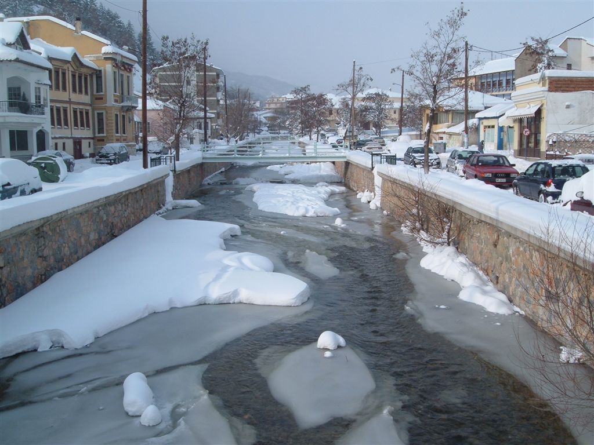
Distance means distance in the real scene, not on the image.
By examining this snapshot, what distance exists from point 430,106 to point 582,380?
2483cm

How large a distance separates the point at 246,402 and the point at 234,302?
4257 mm

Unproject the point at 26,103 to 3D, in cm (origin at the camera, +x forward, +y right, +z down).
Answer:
(3800, -1738, -766)

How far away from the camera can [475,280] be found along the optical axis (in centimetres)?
1312

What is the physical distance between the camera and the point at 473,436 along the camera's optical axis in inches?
284

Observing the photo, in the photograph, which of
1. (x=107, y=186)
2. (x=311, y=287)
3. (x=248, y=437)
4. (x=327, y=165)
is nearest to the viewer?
(x=248, y=437)

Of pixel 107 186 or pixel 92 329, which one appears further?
pixel 107 186

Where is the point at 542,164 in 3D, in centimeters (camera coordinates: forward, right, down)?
(1984, 824, -196)

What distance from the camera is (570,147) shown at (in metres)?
36.0

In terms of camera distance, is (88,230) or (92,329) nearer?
(92,329)

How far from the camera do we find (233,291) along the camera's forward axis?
12320mm

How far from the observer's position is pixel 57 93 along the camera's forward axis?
45094 mm

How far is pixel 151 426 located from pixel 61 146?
41.2 metres

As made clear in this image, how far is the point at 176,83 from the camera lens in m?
41.5

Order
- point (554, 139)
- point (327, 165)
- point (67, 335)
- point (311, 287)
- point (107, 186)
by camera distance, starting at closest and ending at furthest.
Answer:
point (67, 335) < point (311, 287) < point (107, 186) < point (554, 139) < point (327, 165)

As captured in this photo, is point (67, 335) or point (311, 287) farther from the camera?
point (311, 287)

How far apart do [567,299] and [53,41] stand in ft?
175

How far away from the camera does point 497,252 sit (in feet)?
41.8

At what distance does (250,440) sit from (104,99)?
4831 centimetres

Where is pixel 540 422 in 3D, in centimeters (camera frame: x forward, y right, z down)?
(748, 308, 253)

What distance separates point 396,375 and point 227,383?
2537 mm

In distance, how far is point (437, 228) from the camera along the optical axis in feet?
54.9

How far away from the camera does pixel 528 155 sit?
127 ft
